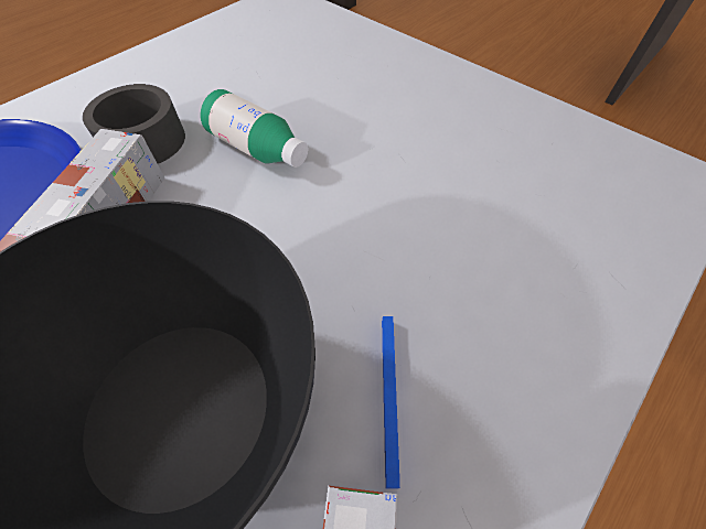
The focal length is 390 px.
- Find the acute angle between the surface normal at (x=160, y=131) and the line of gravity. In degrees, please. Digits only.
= 90
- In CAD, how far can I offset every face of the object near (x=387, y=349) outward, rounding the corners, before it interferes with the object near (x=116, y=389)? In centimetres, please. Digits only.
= 7.4
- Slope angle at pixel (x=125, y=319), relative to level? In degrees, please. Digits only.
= 58
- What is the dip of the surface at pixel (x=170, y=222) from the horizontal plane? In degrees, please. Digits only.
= 81
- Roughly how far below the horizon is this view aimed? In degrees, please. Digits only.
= 56
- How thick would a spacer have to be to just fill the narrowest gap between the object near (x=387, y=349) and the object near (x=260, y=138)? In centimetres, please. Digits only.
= 20.6
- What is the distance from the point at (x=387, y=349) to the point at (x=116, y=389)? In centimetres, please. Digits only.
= 22.7
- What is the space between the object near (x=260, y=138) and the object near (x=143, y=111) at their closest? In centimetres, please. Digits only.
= 3.1
